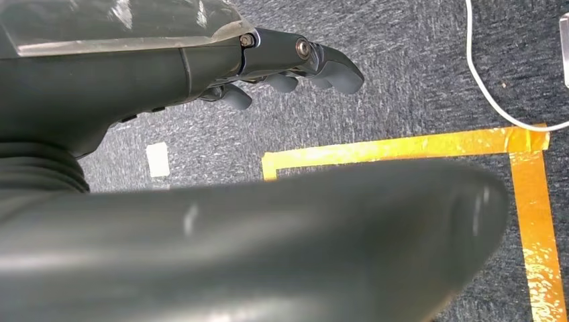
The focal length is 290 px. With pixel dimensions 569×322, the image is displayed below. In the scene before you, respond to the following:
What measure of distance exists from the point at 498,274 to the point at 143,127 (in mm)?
1023

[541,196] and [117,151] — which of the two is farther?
[117,151]

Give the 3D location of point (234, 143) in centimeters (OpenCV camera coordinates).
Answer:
(-13.6, -4.2, 78.0)

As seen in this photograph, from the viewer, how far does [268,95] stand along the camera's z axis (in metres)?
0.710

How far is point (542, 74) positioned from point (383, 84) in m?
0.242

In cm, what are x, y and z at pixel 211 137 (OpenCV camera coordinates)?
(-20.8, -5.9, 81.9)

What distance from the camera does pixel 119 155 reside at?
1063mm

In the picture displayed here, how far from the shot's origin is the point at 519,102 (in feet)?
1.528

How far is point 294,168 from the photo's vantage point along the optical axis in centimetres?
69.4

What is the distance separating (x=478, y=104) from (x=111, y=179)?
118.5 centimetres

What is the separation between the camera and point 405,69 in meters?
0.549

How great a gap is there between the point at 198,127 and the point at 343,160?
17.49 inches

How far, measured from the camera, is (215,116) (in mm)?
804

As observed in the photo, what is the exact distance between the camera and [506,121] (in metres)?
0.478

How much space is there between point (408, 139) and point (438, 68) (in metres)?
0.138

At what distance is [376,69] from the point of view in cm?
57.7

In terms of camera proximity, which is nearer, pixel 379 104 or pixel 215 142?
pixel 379 104

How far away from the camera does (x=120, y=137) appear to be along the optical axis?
1049mm

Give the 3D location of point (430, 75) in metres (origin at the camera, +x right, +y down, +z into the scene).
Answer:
(0.267, -0.153, 0.529)

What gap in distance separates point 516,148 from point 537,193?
0.259ft

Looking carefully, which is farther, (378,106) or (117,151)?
(117,151)
